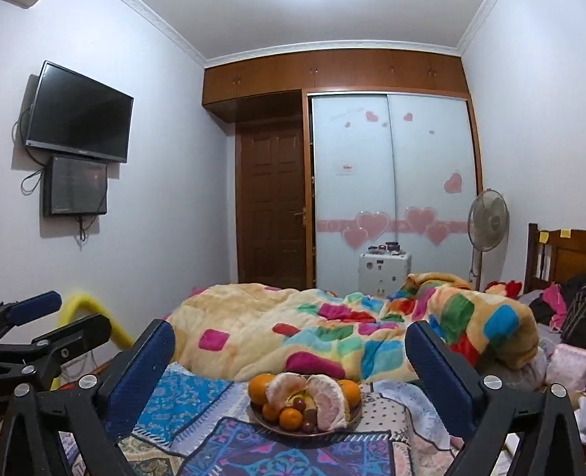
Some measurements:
### how far away is point (365, 282) from the camera in this shot
191 cm.

### Tell me the distance between point (347, 282) and point (323, 464).
205 cm.

### please estimate depth for point (307, 19)
177 cm.

### What distance is there between point (482, 76) and point (243, 232)?
293 cm.

### What's the straight distance from point (365, 282) over to point (169, 270)?
150 cm.

### How much distance separates the camera from point (347, 282)?
229 cm.

